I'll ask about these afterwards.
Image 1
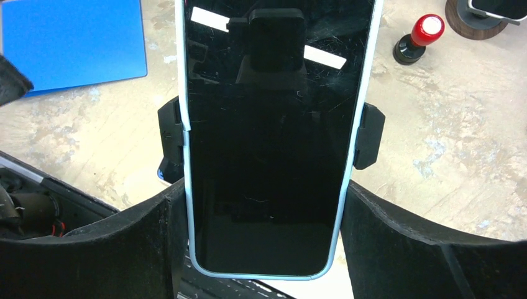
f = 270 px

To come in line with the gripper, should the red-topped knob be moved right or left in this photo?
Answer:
left
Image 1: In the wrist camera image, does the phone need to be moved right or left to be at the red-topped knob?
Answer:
right
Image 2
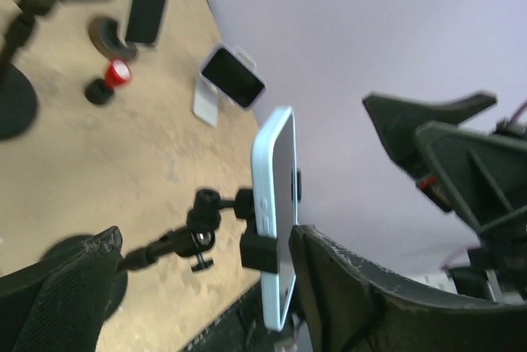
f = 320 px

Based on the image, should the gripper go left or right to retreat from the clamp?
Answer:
left
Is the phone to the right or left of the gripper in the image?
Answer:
right
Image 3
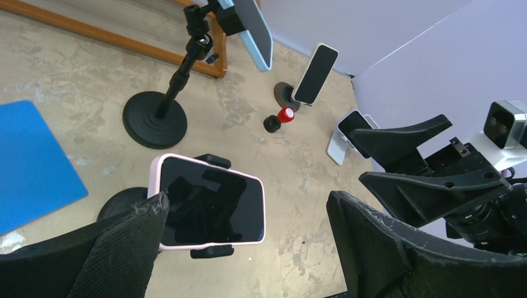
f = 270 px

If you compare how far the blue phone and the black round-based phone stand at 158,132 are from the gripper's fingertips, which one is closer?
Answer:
the blue phone
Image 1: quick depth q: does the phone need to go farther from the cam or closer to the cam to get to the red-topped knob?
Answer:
farther
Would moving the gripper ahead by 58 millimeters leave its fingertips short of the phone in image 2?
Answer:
nope
